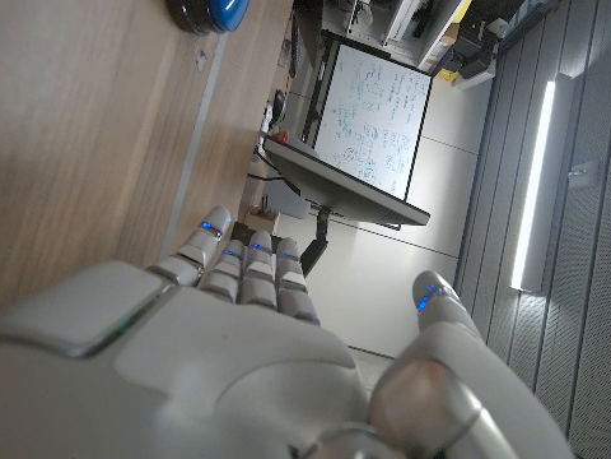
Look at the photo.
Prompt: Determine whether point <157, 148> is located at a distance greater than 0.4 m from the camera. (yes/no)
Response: No.

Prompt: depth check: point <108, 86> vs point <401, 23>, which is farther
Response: Point <401, 23>.

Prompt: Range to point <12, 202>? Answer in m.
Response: 0.12 m.

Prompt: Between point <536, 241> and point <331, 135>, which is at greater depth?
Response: Point <331, 135>.

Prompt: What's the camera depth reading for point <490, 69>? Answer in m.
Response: 2.13 m.

